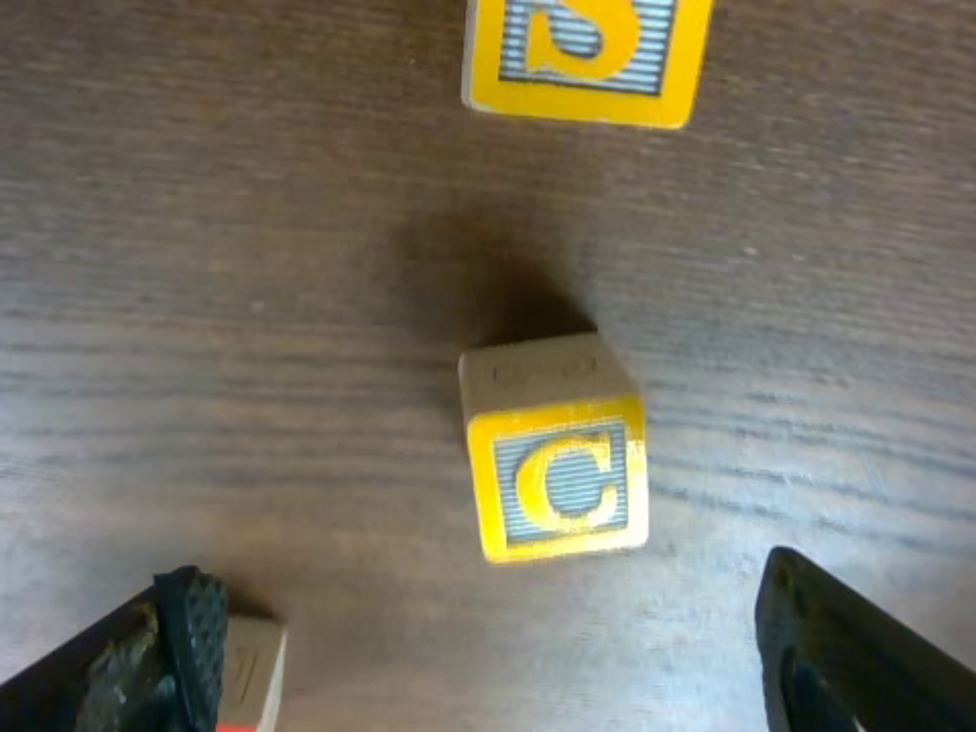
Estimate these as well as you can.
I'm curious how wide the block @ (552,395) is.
About 0.029 metres.

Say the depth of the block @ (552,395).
0.111 metres or so.

